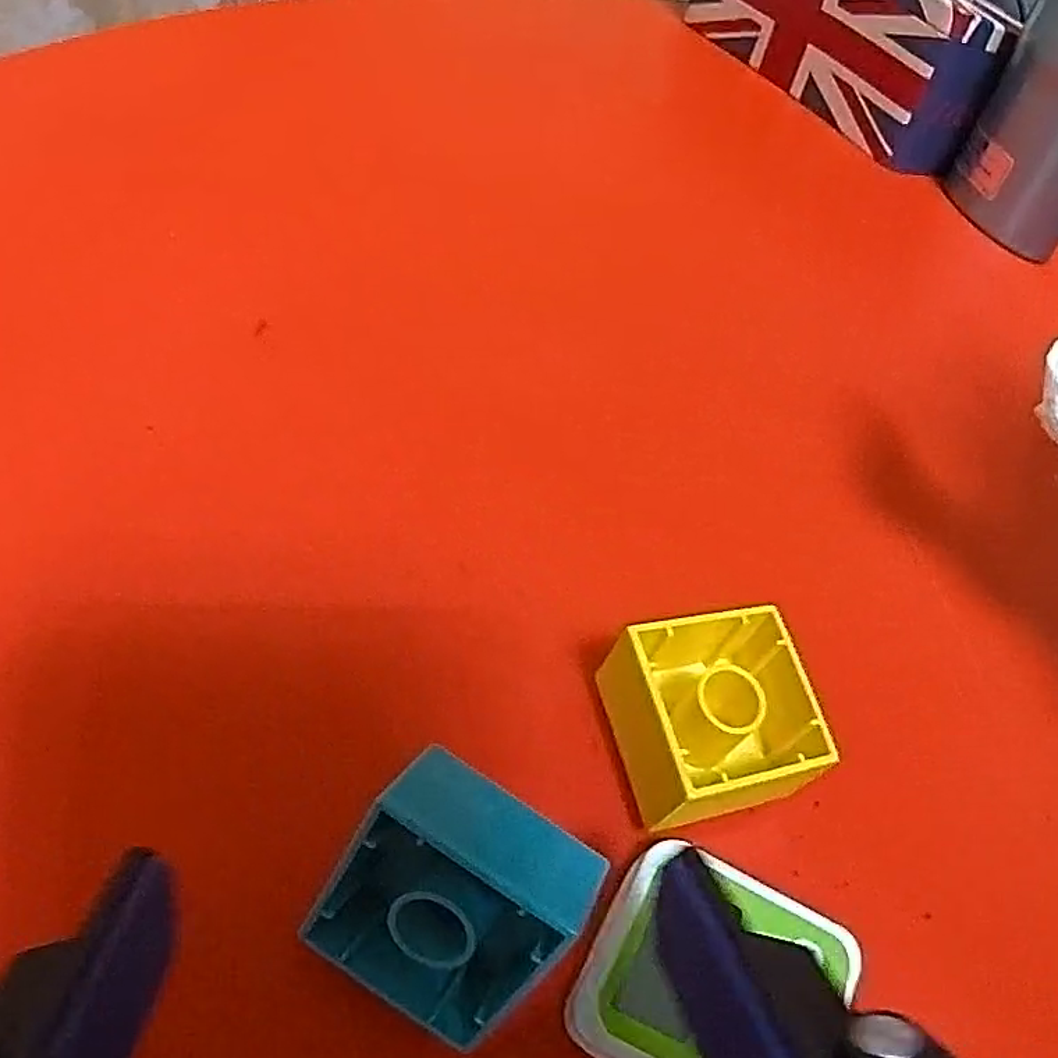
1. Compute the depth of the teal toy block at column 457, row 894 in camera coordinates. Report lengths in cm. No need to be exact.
around 11cm
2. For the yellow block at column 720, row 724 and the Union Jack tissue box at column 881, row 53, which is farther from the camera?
the Union Jack tissue box
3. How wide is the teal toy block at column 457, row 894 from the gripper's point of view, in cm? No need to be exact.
around 3cm
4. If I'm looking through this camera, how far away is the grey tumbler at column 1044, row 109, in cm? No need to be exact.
around 24cm
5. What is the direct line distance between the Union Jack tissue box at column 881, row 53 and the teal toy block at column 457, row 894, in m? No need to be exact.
around 0.41m
